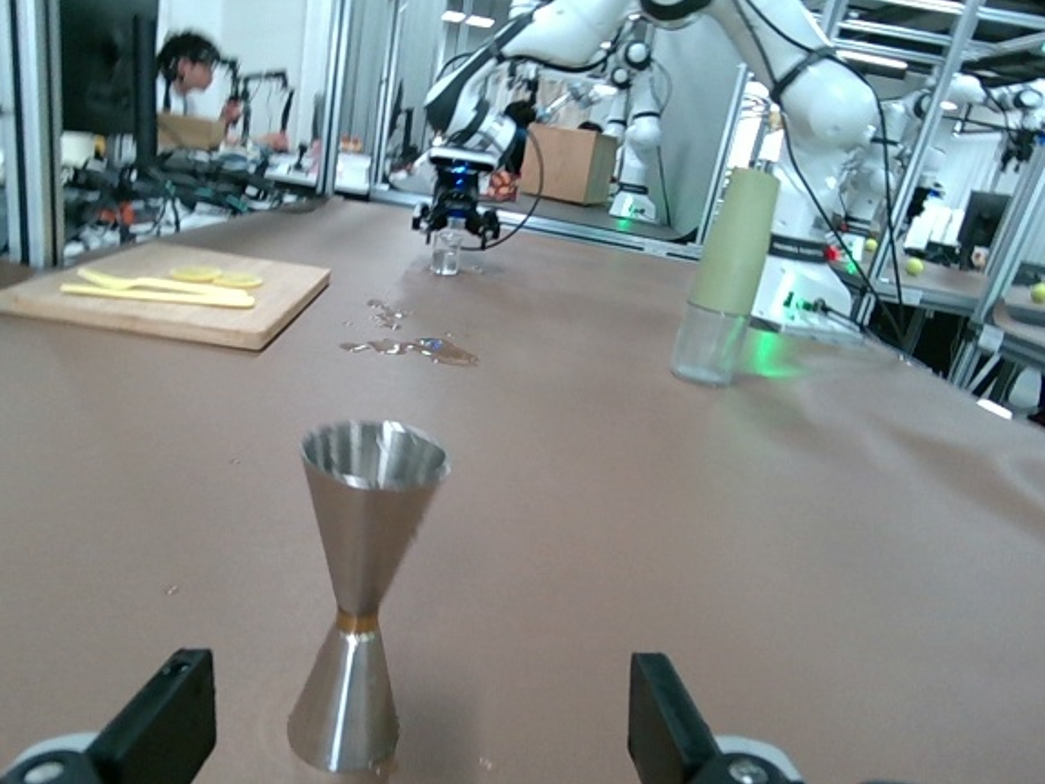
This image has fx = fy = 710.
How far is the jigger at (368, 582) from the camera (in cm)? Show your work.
Real size ~ 12.4 cm
Endpoints: (359, 771), (377, 422)
Size in the image = sqrt((377 - 359)**2 + (771 - 422)**2) = 349 px
Depth = focal length * real size / size in the image = 710 * 12.4 / 349 = 25.2 cm
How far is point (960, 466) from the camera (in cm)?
66.7
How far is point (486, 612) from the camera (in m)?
0.342
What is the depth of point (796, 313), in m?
1.173
